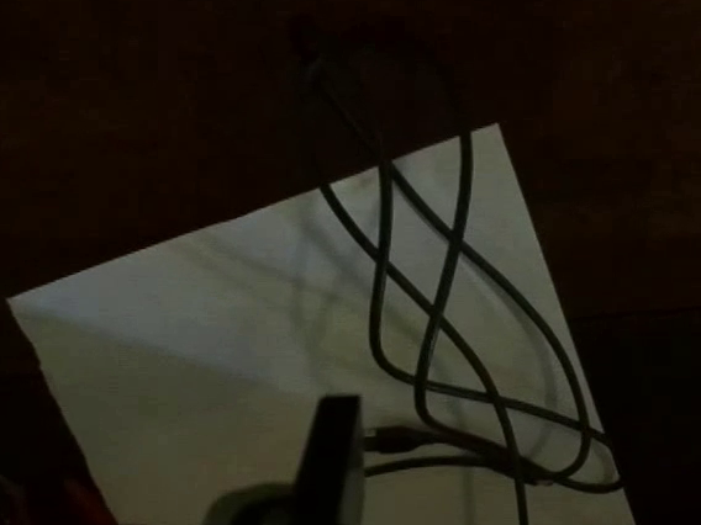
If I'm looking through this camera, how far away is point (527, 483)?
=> 46.7 centimetres
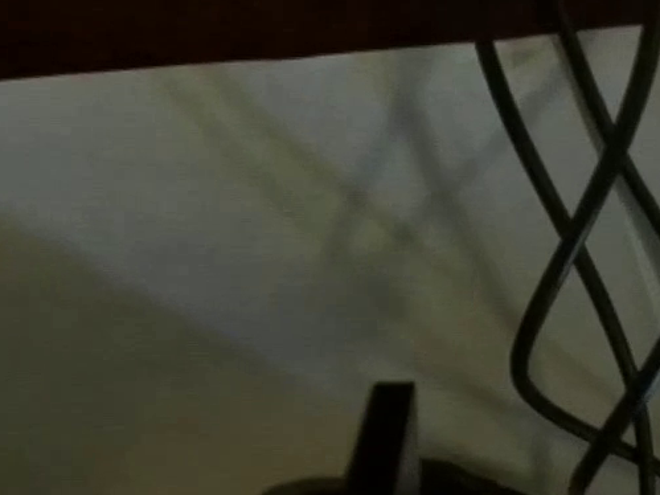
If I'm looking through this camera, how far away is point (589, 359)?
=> 29.0 centimetres
